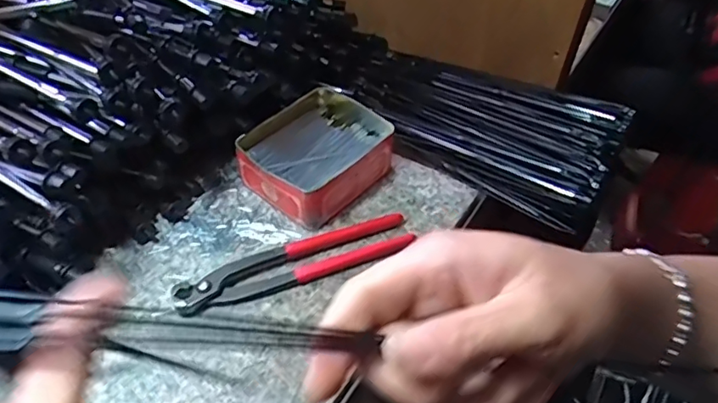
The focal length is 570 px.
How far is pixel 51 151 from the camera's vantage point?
15.84 inches

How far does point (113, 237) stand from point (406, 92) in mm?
337

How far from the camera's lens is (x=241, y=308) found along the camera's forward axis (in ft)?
1.438

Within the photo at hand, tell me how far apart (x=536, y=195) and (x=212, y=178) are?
0.988 ft

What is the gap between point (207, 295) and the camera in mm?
434

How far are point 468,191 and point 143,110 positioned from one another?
290mm

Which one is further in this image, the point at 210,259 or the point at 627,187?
the point at 627,187

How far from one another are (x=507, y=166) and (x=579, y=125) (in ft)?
0.285

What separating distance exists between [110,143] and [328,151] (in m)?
0.182

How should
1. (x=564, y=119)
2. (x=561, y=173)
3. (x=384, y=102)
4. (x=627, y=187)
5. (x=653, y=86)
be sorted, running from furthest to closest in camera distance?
(x=627, y=187)
(x=653, y=86)
(x=384, y=102)
(x=564, y=119)
(x=561, y=173)

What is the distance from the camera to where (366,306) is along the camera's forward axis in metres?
0.200

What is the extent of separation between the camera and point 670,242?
3.983 feet

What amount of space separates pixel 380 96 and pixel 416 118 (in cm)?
6.1

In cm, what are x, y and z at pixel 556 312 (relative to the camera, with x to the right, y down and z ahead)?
(6.7, 3.7, 19.1)

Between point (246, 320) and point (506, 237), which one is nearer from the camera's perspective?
point (506, 237)

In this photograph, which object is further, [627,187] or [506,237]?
[627,187]

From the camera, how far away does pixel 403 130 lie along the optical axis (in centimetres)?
59.5

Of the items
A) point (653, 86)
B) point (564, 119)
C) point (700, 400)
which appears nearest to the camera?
point (700, 400)

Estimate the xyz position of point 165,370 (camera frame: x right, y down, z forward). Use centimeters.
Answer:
(-13.7, 12.0, 40.3)

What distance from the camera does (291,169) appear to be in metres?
0.504

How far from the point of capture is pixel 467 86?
627mm

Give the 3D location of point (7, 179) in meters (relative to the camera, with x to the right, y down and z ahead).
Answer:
(-0.247, -0.015, 0.401)

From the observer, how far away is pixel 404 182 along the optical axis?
536mm
